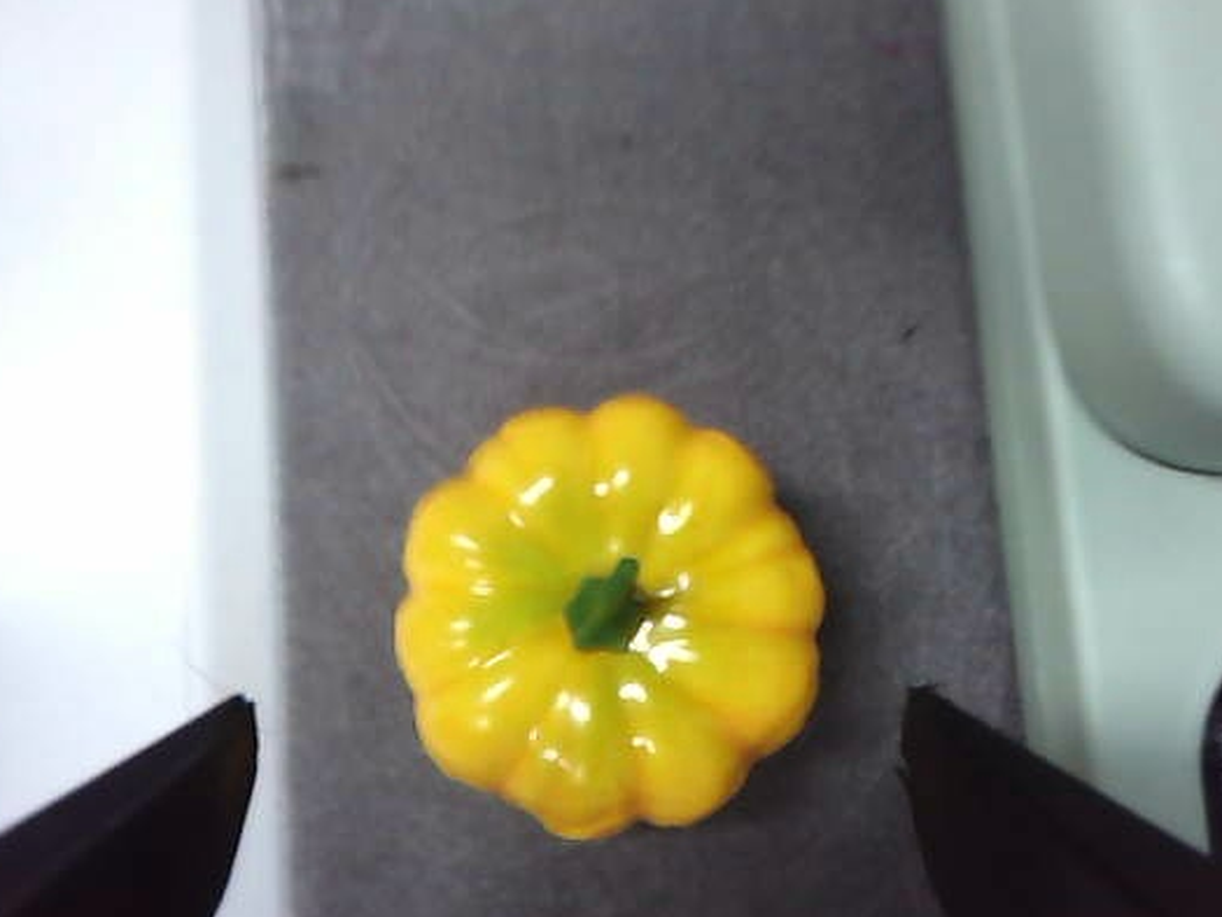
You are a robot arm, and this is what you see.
With the gripper opened to 10 cm, will the pumpkin fit between the fingers? Answer yes or no.
yes

What's the 3D distance the grey desk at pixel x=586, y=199 to the pumpkin at pixel x=609, y=610? In cm, please. Tell me briefly.
approx 11.3 cm

Need the closer of the grey desk and the pumpkin to the camera. Tell me briefly.
I'd say the pumpkin.

